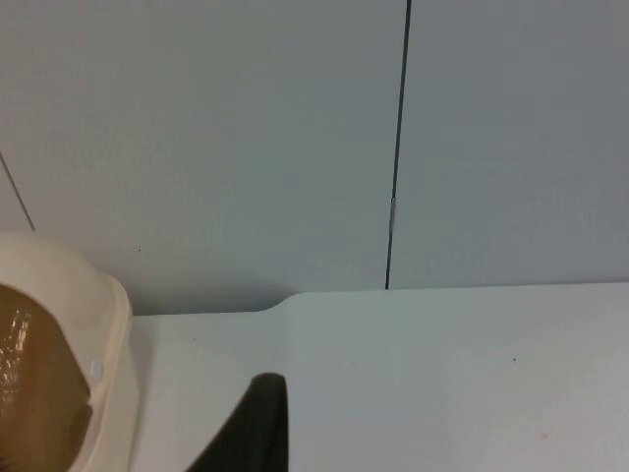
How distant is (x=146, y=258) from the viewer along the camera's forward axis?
2.349ft

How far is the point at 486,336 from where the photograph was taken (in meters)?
0.705

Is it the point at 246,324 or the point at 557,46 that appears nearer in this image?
the point at 557,46

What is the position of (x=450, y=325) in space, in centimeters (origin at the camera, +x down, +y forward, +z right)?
(8.7, 71.9, 16.4)

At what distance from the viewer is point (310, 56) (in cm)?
54.2

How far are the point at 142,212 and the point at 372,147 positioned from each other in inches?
10.36

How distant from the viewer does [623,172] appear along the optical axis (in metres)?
0.645

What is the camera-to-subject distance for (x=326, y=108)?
58.0 centimetres

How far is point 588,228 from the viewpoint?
0.703 metres

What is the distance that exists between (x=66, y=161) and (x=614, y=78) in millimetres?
541

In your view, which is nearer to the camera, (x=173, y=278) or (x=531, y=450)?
(x=531, y=450)

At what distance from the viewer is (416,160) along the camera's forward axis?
62.5 cm

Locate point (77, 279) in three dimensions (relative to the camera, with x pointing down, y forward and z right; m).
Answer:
(0.022, 0.495, -0.194)

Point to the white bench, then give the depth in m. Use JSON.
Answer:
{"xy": [442, 373], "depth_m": 0.666}

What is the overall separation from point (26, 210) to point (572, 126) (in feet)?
1.909

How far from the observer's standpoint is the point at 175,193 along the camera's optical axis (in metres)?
0.649

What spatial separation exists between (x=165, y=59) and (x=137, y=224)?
0.685 feet

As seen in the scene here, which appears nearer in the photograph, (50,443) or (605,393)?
(50,443)
